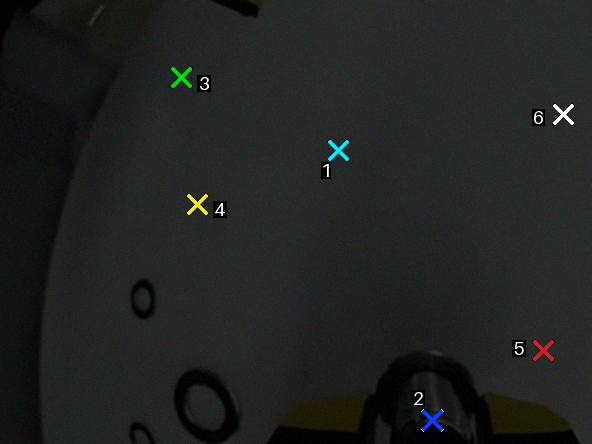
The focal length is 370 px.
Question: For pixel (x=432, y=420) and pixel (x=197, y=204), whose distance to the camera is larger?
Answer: pixel (x=197, y=204)

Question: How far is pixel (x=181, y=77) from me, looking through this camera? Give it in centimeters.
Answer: 20.3 cm

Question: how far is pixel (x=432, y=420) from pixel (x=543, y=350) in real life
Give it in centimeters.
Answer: 8.2 cm

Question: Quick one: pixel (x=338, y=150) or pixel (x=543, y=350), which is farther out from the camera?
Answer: pixel (x=338, y=150)

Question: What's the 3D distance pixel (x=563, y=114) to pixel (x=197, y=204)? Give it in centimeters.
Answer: 17.7 cm

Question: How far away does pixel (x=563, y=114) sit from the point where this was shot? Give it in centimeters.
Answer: 13.0 cm

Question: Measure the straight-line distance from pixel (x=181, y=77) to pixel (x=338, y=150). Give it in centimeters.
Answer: 11.4 cm

